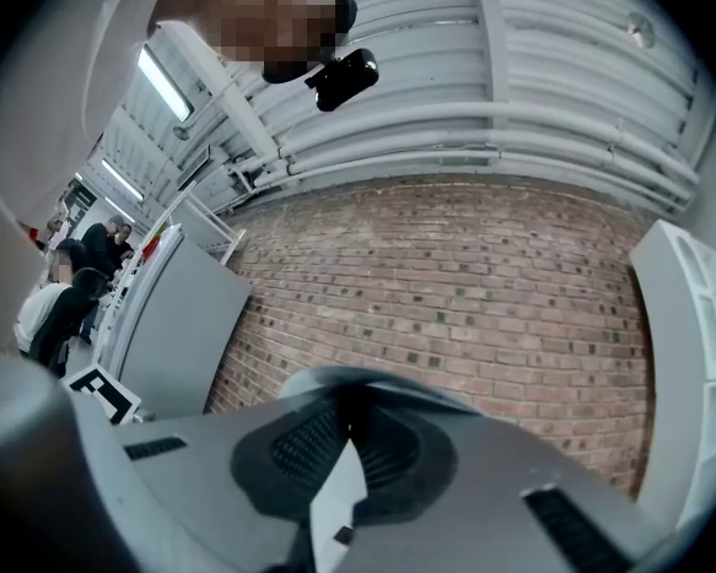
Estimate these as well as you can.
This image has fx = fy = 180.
> Estimate how far from the lens point (302,155) is. Use m.
1.361 m.
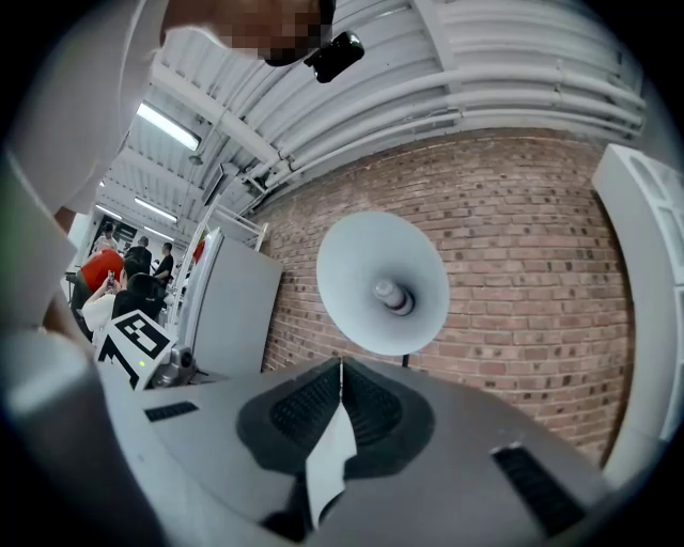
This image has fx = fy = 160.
> Estimate how far from the lens point (260,194) is. Use m.
1.997 m.
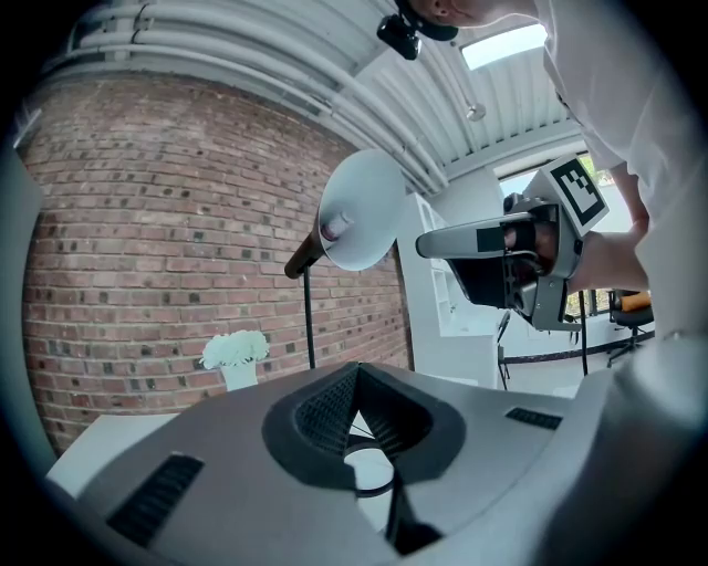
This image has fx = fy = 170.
> Estimate how far from the lens point (378,373) is. Use m.
0.094 m.
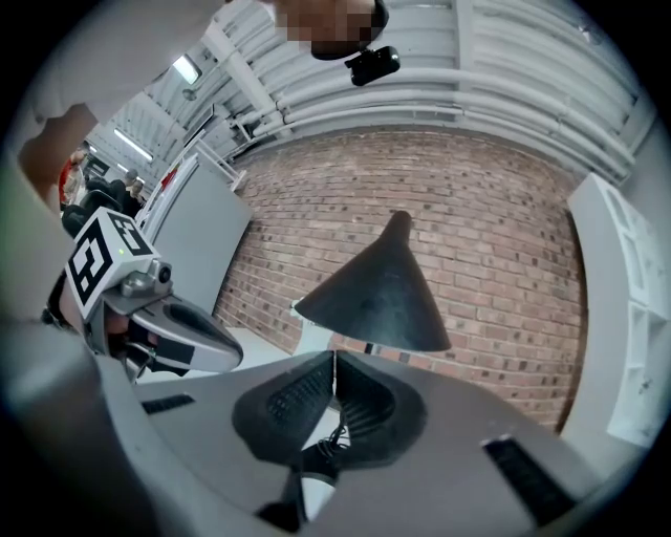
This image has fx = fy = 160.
> Estimate how far from the lens point (294,195) is. Use m.
1.071 m.
